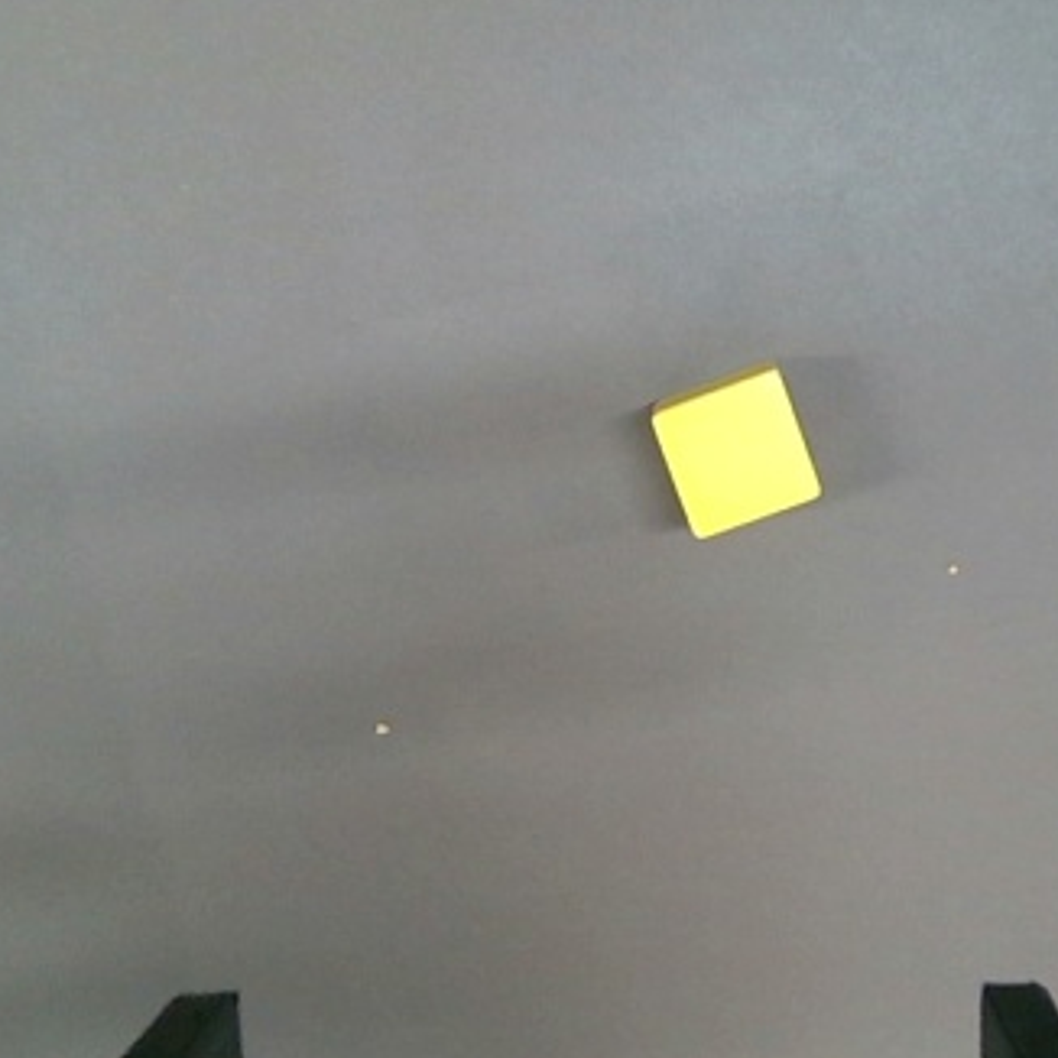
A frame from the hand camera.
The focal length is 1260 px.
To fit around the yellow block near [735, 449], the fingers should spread 4.8 cm.
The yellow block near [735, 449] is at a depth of 45.2 cm.
